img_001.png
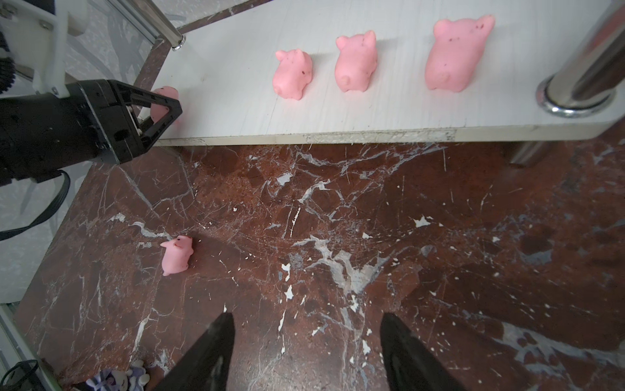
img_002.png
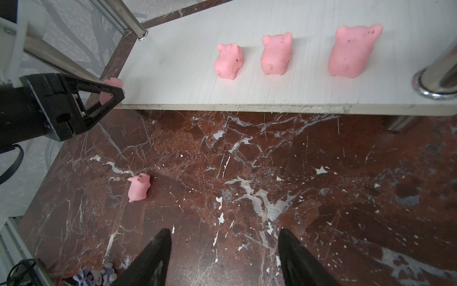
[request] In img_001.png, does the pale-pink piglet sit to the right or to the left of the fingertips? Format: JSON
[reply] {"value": "left"}
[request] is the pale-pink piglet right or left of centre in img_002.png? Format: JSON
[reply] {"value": "left"}
